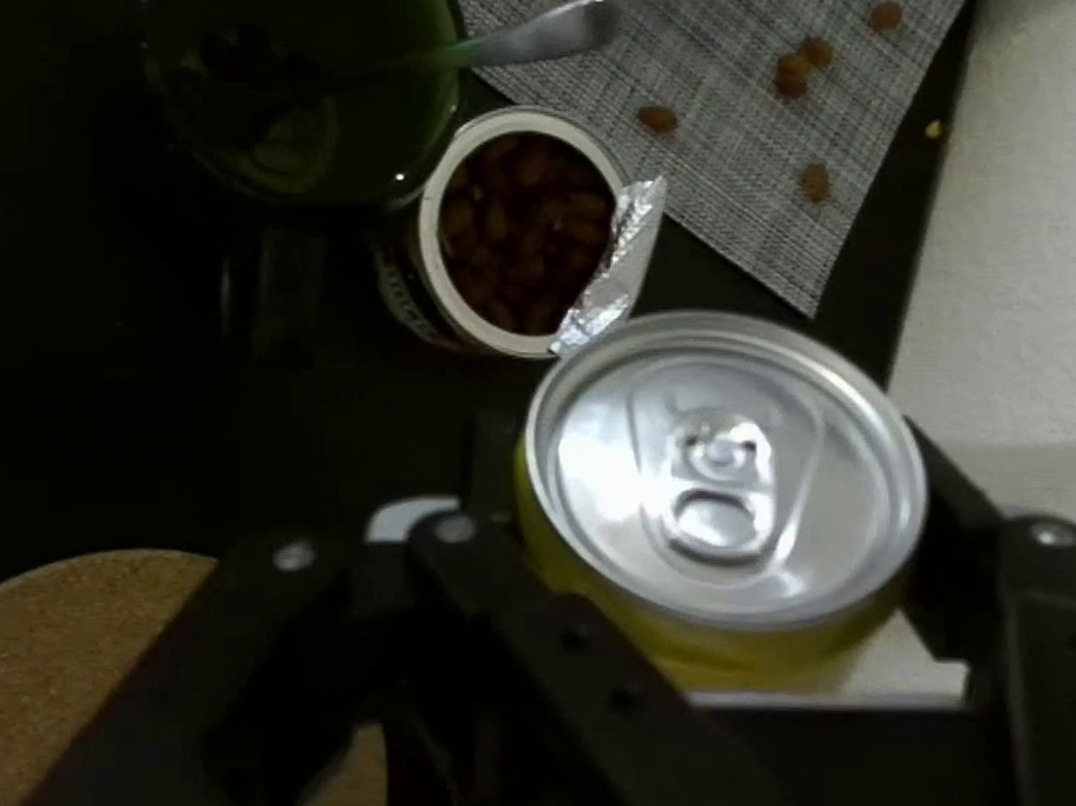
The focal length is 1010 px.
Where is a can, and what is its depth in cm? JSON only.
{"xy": [720, 474], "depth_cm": 14.3}
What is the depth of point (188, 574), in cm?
35.4
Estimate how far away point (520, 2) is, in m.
0.411
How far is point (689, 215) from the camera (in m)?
0.442
